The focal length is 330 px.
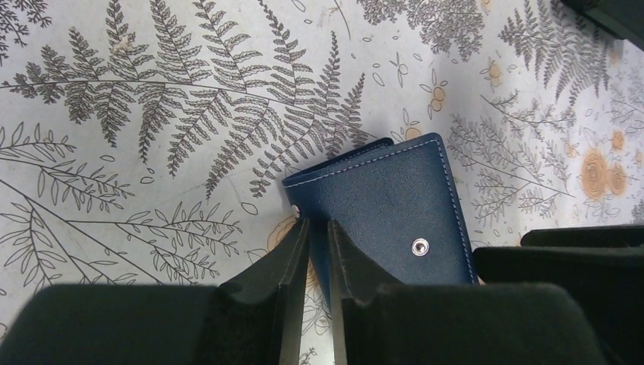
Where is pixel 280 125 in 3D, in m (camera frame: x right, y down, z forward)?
(-0.022, -0.031, 0.165)

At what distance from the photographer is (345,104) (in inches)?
7.15

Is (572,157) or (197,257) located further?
(572,157)

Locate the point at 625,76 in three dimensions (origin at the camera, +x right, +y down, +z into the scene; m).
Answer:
(0.303, -0.110, 0.325)

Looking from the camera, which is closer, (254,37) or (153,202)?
(153,202)

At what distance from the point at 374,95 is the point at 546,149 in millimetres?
170

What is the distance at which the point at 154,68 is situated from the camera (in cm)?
14.0

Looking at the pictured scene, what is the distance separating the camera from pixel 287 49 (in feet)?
0.549

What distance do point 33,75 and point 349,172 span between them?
130mm

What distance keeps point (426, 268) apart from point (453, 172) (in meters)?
0.083

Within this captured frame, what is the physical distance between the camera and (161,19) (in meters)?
0.142

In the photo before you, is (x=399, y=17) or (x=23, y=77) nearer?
(x=23, y=77)

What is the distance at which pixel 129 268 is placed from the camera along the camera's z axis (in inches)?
5.31

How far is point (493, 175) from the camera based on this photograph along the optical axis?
23.5 centimetres

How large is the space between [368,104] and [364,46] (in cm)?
3.4

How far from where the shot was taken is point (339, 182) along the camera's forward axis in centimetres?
15.0

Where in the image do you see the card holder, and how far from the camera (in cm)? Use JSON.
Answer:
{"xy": [388, 206], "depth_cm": 15.5}

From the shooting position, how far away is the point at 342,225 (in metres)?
0.152
